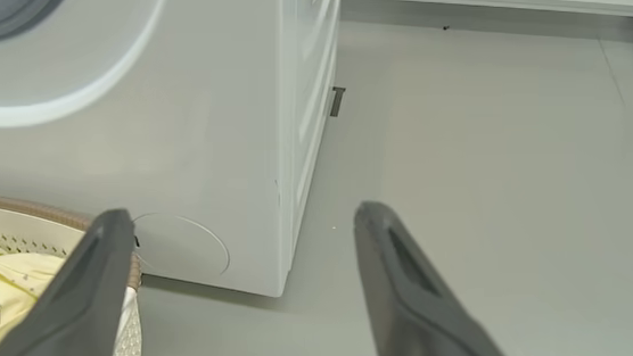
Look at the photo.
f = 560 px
Query: How much distance separates the camera from the spot at column 25, row 348?
Result: 7.2 centimeters.
Query: How much distance separates the camera from the spot at column 220, row 191?
Result: 49.0 centimeters.
Query: How much distance separates the camera from the spot at column 211, row 11?
Result: 36.9 centimeters.
Query: How much distance separates the camera from the spot at column 616, row 57?
Result: 101.4 centimeters.
